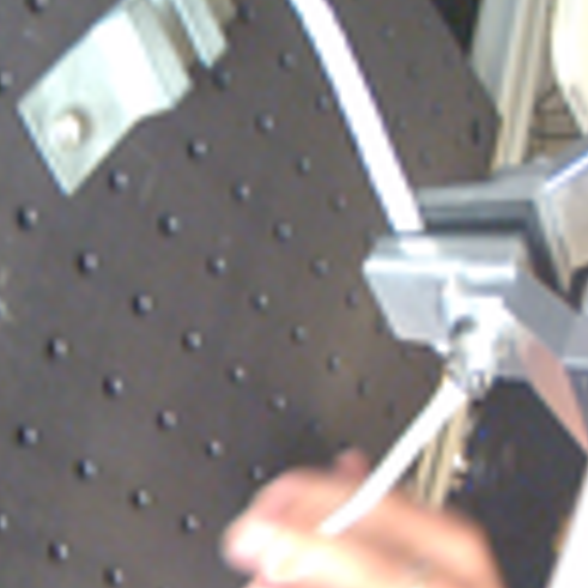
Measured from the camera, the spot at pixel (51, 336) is 20.9 centimeters away.
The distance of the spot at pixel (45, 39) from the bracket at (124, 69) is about 2.9 centimeters.
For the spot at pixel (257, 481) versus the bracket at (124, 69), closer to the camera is the bracket at (124, 69).
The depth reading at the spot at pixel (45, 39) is 20.0 centimeters.
